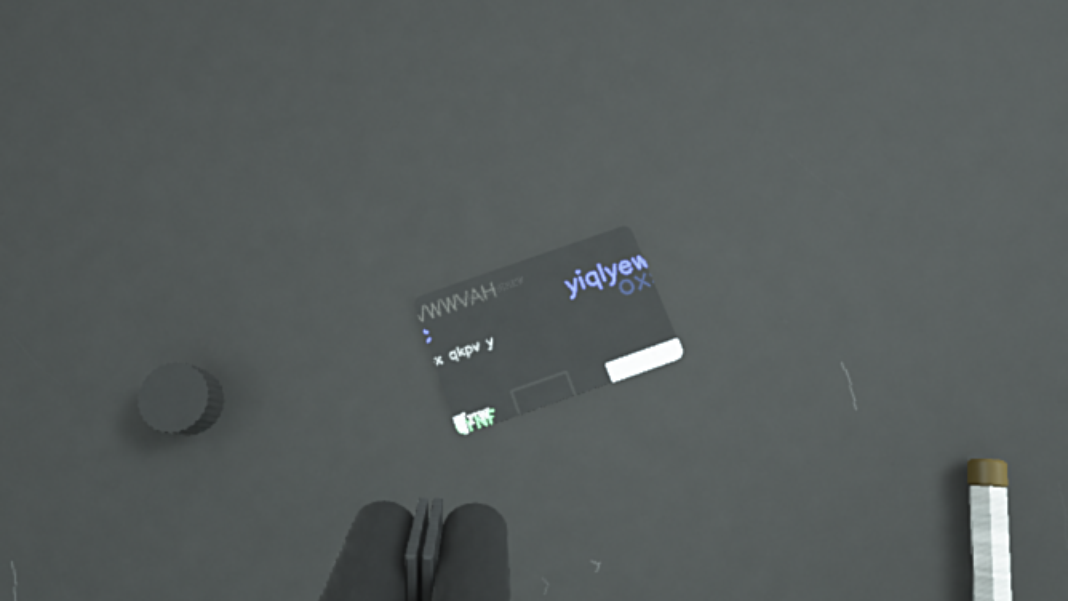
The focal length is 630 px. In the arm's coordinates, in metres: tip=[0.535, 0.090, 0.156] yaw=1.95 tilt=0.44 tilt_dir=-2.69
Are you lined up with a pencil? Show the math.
Pencil: at (992, 598)
Spot straight below the gripper: (464, 518)
Offset right in the picture ≈ 0.170 m
Offset up in the picture ≈ -0.020 m
Picture right, in the arm's axes = (cos(yaw), sin(yaw)) = (cos(1.95), sin(1.95)) = (-0.370, 0.929)
Picture up, in the arm's axes = (-sin(yaw), cos(yaw)) = (-0.929, -0.370)
Move = offset right · picture right + offset up · picture up = 0.170 · (-0.370, 0.929) + (-0.020) · (-0.929, -0.370) = (-0.044, 0.165) m
Target = tip + move = (0.535, 0.090) + (-0.044, 0.165) = (0.491, 0.255) m
Distance to move = √((-0.044)² + 0.165²) = 0.171 m
Lined up (within 0.02 m)? 0.171 ≥ 0.02, so no
